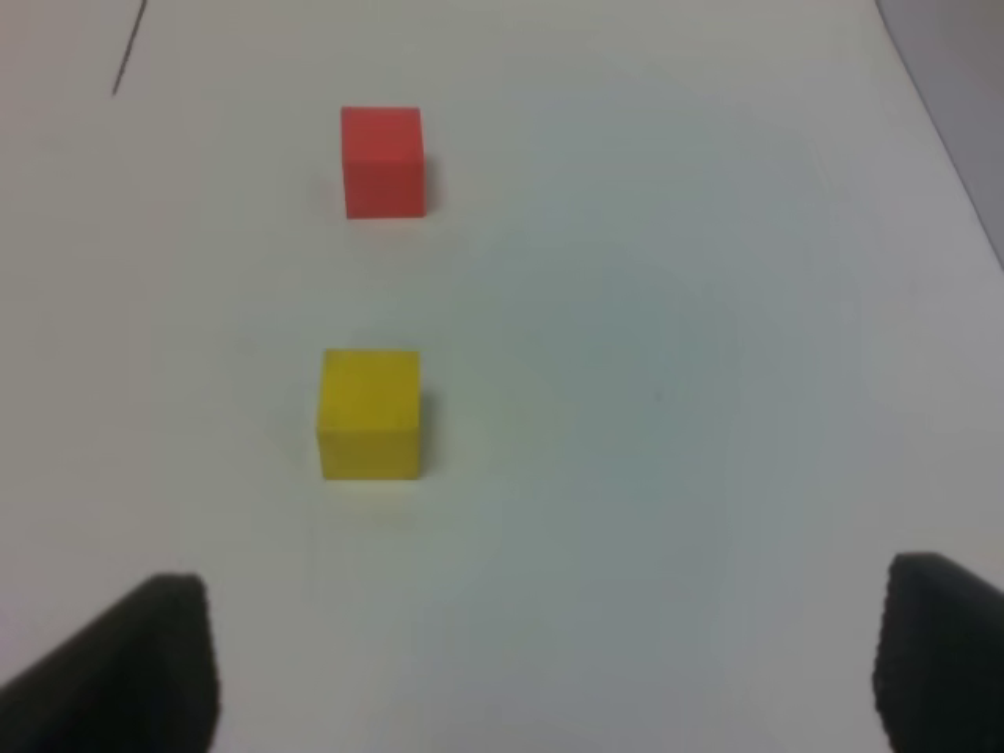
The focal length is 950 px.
the loose red cube located at x=383, y=160 how wide
Answer: about 4.1 centimeters
What's the straight distance from the loose red cube located at x=383, y=160 over to the loose yellow cube located at x=371, y=413?
Answer: about 15.3 centimeters
Need the closer of the loose yellow cube located at x=371, y=413 and the loose red cube located at x=383, y=160 to the camera.
Answer: the loose yellow cube
